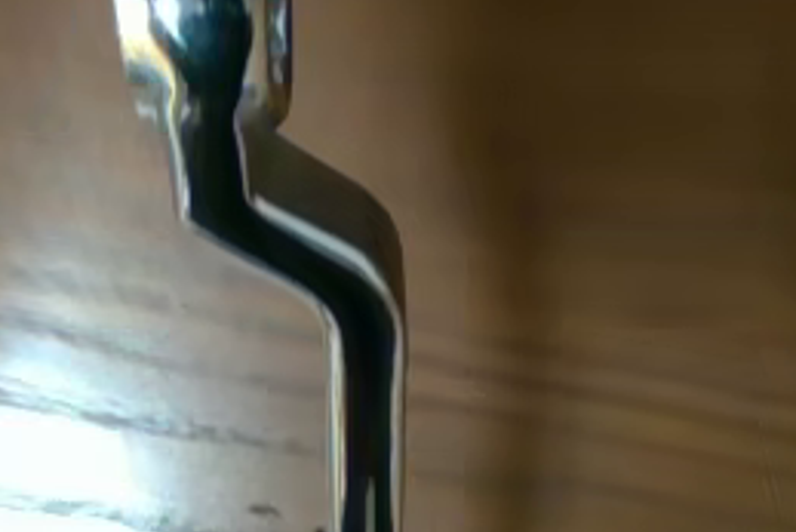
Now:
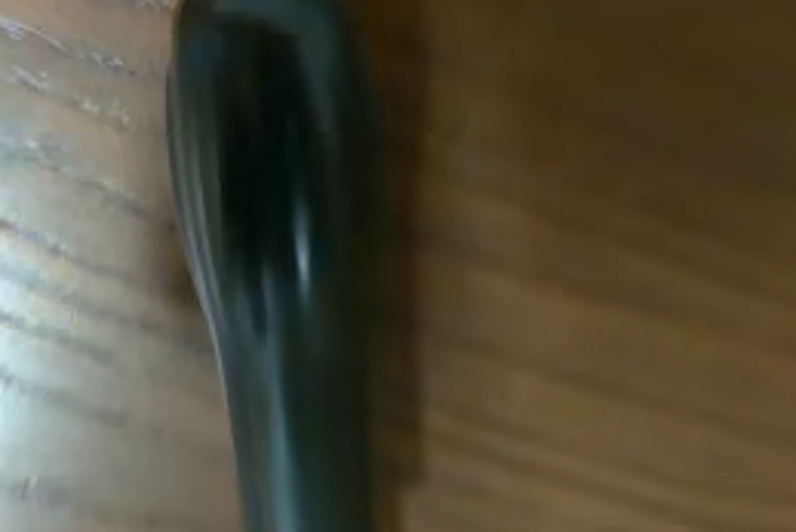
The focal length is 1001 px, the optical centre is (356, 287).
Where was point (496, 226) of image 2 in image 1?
out of view
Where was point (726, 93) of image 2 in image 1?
out of view
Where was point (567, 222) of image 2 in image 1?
out of view
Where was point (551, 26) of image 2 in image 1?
out of view
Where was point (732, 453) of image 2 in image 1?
out of view
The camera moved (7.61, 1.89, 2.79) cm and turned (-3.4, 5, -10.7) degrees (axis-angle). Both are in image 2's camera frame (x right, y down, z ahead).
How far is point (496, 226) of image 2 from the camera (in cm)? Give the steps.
Same point in image 1: out of view, so can't triangulate
Depth by eye: about 13.0 cm
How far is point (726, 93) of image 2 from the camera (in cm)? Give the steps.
Same point in image 1: out of view, so can't triangulate
Depth by eye: about 12.5 cm
